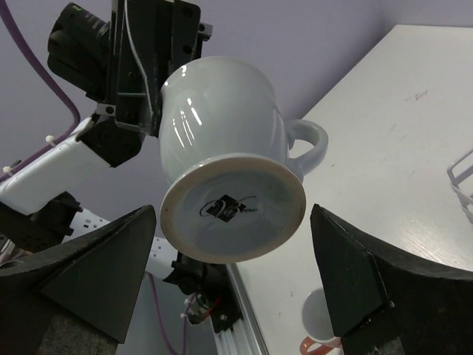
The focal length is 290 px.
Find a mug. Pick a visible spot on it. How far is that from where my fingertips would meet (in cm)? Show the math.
Where the fingertips would meet: at (231, 212), depth ≈ 14.9 cm
Mug: at (233, 205), depth ≈ 13.3 cm
Ahead = object depth − fingertip depth = 13.3 − 14.9 = -1.6 cm
Right of the fingertips ≈ 0.1 cm
Down from the fingertips ≈ -0.5 cm
Straight-line distance = √(ahead² + right² + down²) = √((-1.6)² + 0.1² + (-0.5)²) = 1.7 cm
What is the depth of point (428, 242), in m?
0.419
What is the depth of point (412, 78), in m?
0.618
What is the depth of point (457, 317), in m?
0.051
